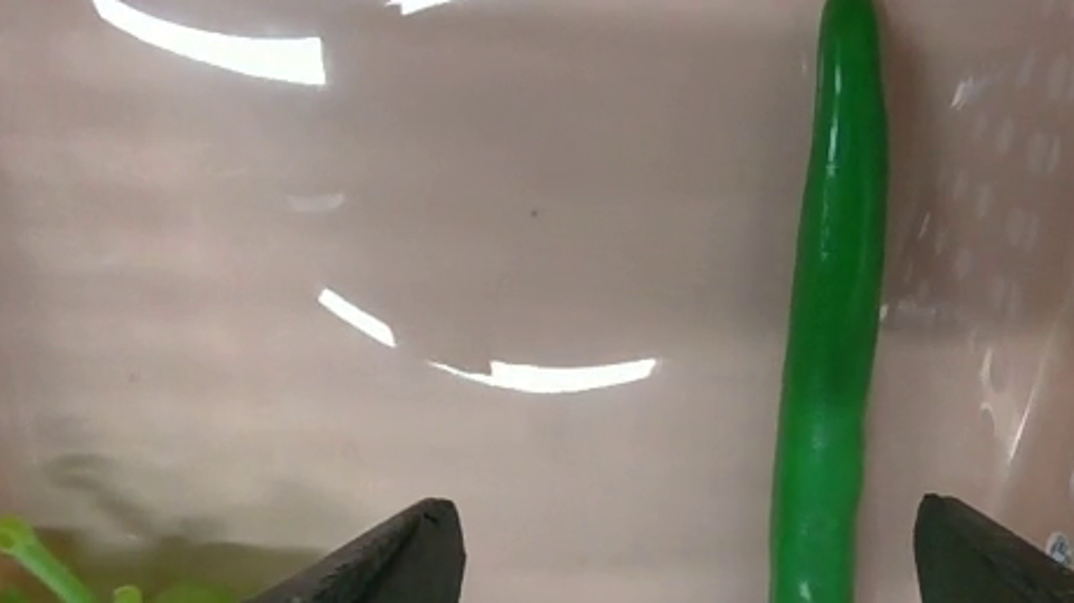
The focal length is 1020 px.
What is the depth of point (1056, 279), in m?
0.177
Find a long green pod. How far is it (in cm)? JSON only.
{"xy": [843, 220], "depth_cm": 15.8}
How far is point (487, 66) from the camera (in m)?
0.153
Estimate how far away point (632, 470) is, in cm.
18.9
